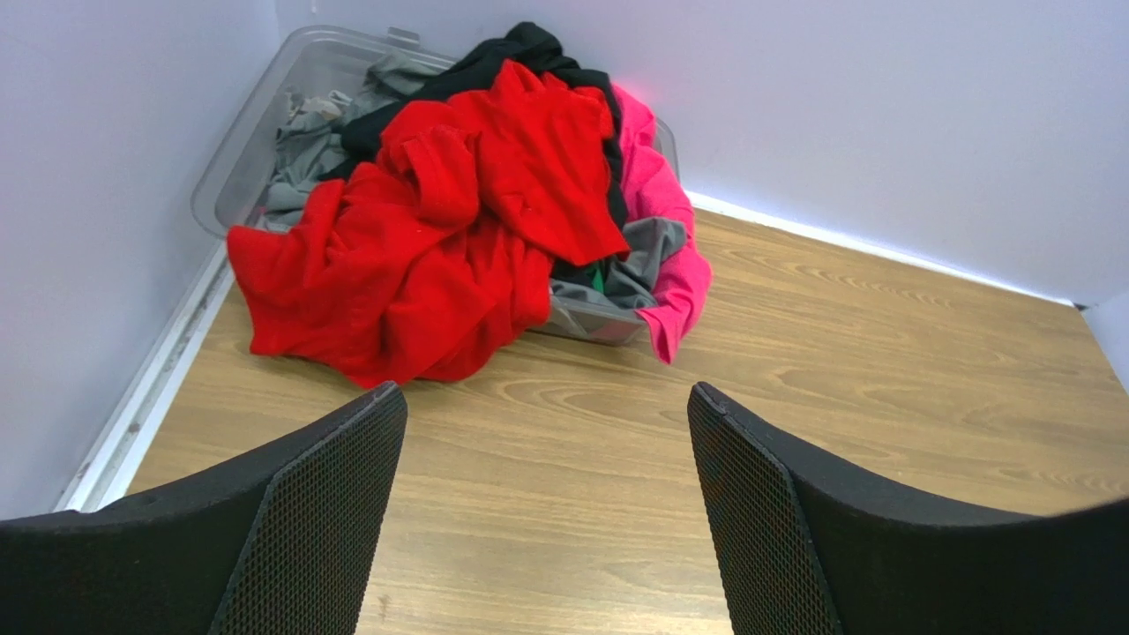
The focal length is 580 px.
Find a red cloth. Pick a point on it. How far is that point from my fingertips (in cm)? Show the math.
Where the fingertips would meet: at (545, 398), depth ≈ 14.9 cm
Red cloth: at (398, 285), depth ≈ 41.5 cm
Ahead = object depth - fingertip depth = 41.5 - 14.9 = 26.6 cm
Right of the fingertips ≈ -11.7 cm
Down from the fingertips ≈ -4.8 cm
Total distance = sqrt(ahead^2 + right^2 + down^2) = sqrt(26.6^2 + (-11.7)^2 + (-4.8)^2) = 29.5 cm
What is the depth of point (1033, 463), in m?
0.655
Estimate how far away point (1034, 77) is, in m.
0.606
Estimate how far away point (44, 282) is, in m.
0.358
